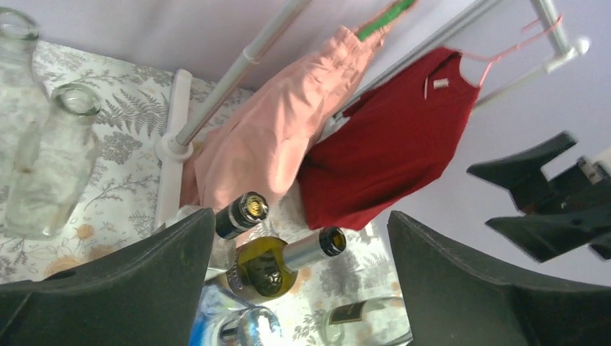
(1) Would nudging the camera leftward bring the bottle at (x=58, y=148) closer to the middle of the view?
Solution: Yes
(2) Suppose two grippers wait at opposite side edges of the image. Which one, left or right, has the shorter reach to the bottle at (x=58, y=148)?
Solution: Left
